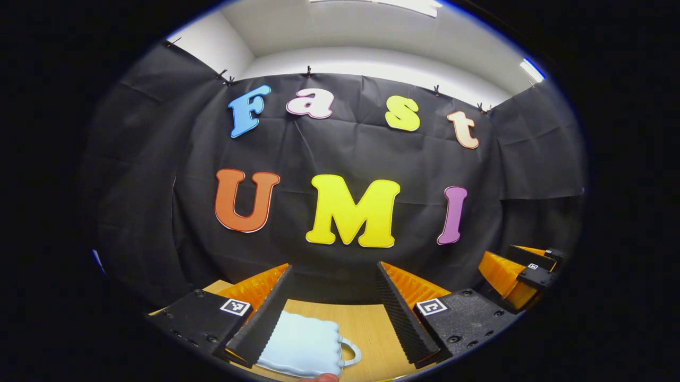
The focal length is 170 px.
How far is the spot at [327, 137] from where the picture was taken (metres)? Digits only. 0.662
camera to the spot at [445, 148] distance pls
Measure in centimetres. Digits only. 67.7
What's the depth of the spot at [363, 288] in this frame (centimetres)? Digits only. 61.3
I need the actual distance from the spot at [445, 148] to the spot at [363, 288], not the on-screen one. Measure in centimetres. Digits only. 82.6
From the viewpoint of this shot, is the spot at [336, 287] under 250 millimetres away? nope
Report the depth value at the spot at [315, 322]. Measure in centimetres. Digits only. 45.7
